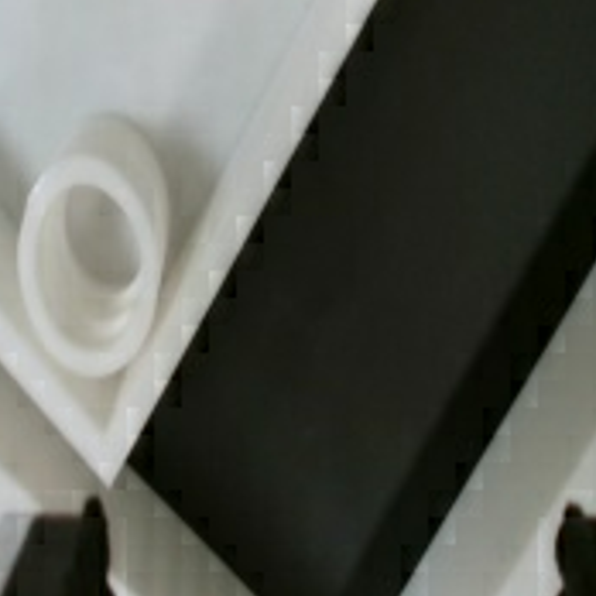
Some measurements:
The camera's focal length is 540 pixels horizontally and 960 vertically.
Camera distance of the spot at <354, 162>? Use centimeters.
16.3 cm
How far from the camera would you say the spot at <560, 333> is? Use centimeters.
18.4 cm
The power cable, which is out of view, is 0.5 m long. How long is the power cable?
The power cable is 0.5 m long.
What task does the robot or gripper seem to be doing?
Possibly picking or placing a white ring
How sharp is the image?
Blurry, with blocky compression marks
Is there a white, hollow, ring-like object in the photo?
Yes, there is
